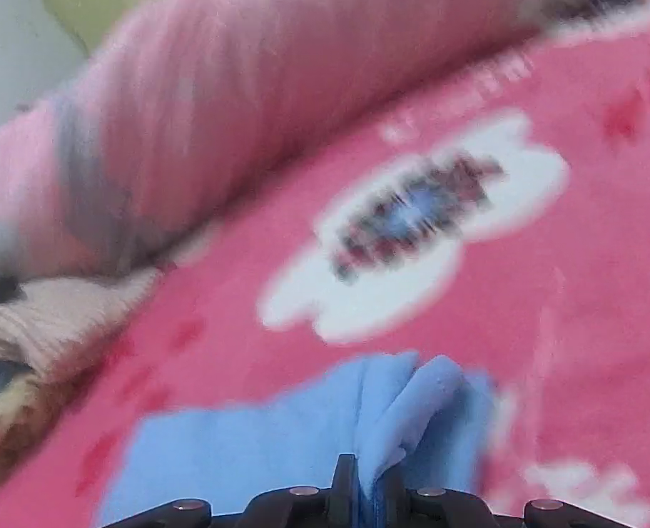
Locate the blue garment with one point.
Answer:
[295, 442]

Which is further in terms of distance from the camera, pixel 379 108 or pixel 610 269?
pixel 379 108

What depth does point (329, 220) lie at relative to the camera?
480 millimetres

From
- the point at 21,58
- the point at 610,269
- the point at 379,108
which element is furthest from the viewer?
the point at 21,58

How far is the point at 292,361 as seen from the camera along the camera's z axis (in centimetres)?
32.8

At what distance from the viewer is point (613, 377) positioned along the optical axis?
167 millimetres

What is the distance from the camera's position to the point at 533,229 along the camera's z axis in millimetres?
282

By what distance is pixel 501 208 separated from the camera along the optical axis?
32.1 centimetres

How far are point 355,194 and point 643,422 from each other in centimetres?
37.2

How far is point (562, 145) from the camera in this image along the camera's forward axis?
34.0 cm

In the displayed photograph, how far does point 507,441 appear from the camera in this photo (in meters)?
0.17

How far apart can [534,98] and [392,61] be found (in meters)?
0.21

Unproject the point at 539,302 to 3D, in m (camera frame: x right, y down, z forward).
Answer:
(0.097, 0.016, 0.229)

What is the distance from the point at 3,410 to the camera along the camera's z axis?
0.51m

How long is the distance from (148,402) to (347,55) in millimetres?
425

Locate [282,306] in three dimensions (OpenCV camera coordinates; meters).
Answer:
(-0.032, 0.032, 0.401)

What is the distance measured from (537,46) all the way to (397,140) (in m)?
0.21

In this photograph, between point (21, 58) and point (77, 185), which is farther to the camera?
point (21, 58)
